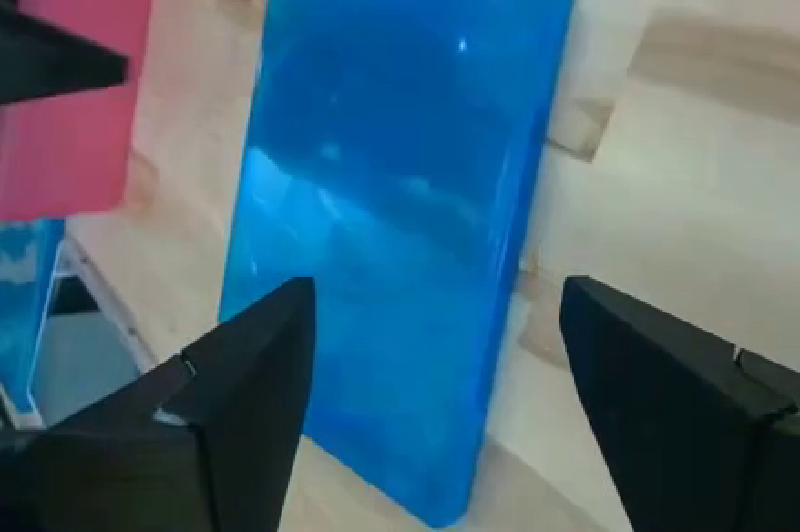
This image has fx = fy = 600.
the blue case at 412,53 camera range (cm):
21
Tool tip up/down in camera frame to the blue case at 412,53:
up
the pink tray at 28,157 observed depth (cm):
32
lateral gap to the pink tray at 28,157 (cm; count right as positive):
-21
